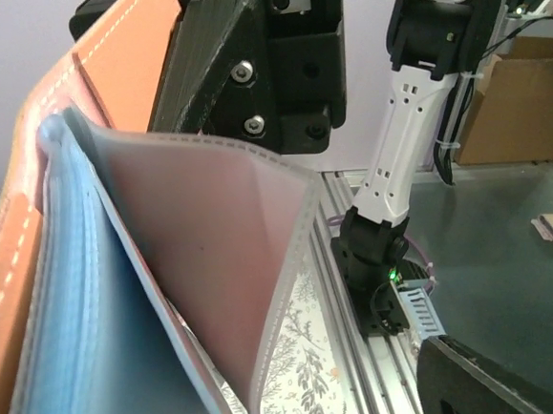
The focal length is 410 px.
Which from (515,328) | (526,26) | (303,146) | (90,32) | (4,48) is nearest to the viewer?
(90,32)

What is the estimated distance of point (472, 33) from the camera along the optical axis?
16.57 inches

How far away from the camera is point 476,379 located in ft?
0.24

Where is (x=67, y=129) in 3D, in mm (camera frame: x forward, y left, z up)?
(73, 39, 14)

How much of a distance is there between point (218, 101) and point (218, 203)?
2.94 inches

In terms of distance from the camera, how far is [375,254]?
0.58 meters

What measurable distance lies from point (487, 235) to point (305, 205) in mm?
795

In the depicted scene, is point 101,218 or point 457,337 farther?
point 457,337

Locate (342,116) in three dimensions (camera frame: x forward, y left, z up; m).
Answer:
(0.167, -0.025, 0.036)

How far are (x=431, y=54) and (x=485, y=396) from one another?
44.1 cm

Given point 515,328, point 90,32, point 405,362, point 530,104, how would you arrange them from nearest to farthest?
point 90,32, point 405,362, point 515,328, point 530,104

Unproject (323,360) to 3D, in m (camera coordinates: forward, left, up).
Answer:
(0.565, -0.062, -0.207)

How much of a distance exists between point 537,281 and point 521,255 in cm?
6.0

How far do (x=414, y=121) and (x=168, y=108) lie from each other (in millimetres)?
426

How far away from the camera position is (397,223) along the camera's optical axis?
1.824 ft

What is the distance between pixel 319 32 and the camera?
148 millimetres

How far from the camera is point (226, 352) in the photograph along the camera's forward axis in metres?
0.09

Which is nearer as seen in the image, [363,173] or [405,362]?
[405,362]

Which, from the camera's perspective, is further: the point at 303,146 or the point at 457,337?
the point at 457,337

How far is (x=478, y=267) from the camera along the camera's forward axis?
27.81 inches

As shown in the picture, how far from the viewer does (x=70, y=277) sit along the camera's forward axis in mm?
60

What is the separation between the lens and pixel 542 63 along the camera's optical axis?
82.3 cm

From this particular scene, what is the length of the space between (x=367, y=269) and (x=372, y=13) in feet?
1.44
